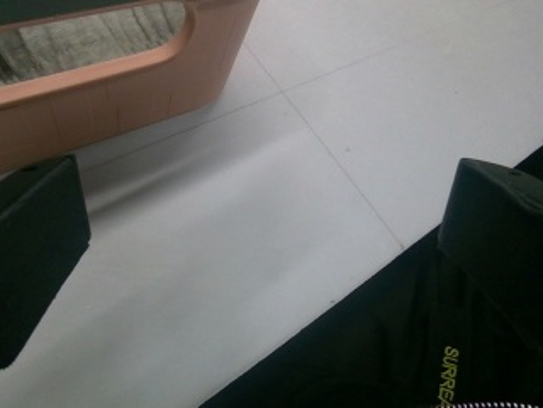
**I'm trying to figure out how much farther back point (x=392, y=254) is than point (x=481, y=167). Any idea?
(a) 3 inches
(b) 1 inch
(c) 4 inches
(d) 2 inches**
(c) 4 inches

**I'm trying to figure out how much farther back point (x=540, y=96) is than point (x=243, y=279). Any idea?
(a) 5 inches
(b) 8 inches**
(a) 5 inches

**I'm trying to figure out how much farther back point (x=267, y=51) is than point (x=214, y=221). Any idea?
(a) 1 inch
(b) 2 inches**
(b) 2 inches

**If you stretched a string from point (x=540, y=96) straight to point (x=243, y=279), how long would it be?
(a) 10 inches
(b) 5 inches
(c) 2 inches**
(a) 10 inches

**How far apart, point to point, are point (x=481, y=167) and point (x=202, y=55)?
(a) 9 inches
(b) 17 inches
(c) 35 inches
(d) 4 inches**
(d) 4 inches

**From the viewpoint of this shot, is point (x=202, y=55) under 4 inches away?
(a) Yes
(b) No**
(b) No

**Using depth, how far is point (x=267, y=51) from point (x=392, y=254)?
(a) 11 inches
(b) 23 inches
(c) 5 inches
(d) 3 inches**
(c) 5 inches

